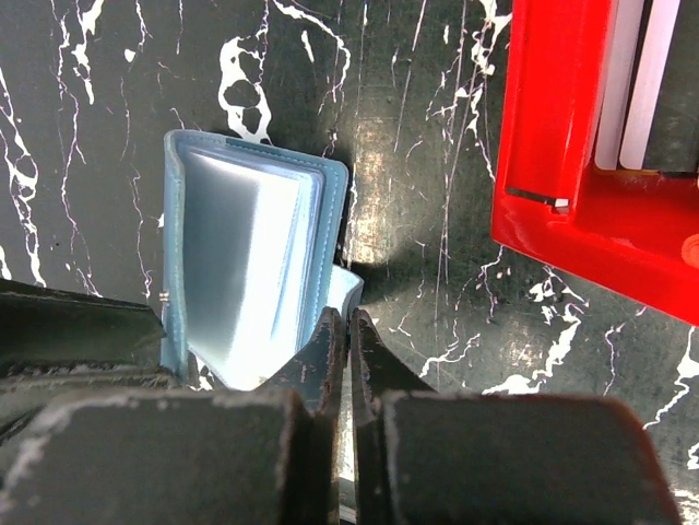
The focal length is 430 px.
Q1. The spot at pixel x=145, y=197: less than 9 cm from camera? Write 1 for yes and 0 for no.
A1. 0

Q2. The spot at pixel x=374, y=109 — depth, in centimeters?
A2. 15.8

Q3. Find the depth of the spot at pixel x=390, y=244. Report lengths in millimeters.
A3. 172

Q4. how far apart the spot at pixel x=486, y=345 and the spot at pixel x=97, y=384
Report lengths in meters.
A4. 0.135

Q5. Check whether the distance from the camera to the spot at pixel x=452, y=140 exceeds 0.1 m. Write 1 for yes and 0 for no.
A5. 1

